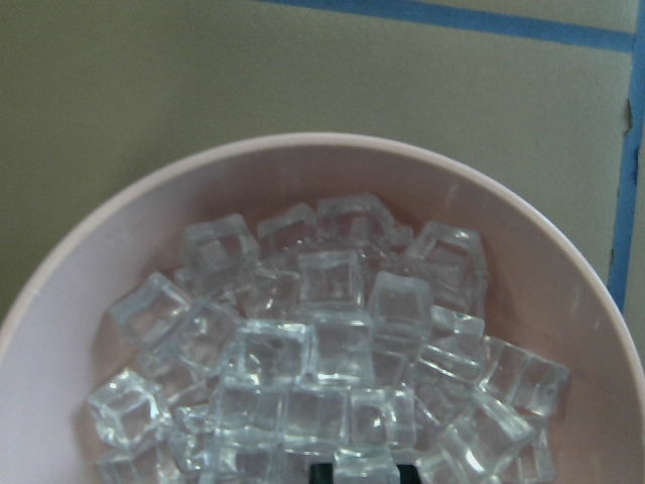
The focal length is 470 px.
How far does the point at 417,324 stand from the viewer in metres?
0.176

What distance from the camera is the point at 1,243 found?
0.729ft

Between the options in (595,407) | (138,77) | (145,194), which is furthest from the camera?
(138,77)

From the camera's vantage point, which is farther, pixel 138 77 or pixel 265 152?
pixel 138 77

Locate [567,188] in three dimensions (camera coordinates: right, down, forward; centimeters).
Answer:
(12.5, -2.7, 23.9)

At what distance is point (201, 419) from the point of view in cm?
17.7

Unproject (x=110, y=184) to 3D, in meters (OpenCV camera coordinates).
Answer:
(-0.103, -0.027, 0.225)

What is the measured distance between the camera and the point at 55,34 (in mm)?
221

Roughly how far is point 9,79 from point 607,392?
0.281 m

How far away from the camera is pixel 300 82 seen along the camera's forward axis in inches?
9.02

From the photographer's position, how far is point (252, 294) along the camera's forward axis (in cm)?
17.9

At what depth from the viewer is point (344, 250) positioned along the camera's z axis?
0.585ft

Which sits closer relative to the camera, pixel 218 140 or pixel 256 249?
pixel 256 249

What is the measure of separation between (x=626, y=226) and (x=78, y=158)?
0.278 metres

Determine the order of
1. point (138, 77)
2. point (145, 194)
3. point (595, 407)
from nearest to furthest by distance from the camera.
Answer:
point (145, 194) < point (595, 407) < point (138, 77)

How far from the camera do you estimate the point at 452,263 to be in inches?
6.89

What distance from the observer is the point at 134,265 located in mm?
168

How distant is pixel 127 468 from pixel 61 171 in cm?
13.8

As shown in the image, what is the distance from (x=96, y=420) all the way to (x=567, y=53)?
0.902ft

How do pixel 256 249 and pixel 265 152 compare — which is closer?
pixel 265 152

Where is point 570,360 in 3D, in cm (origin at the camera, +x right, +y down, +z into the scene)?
(8.7, 4.2, 16.4)

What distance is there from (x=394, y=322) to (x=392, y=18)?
152mm
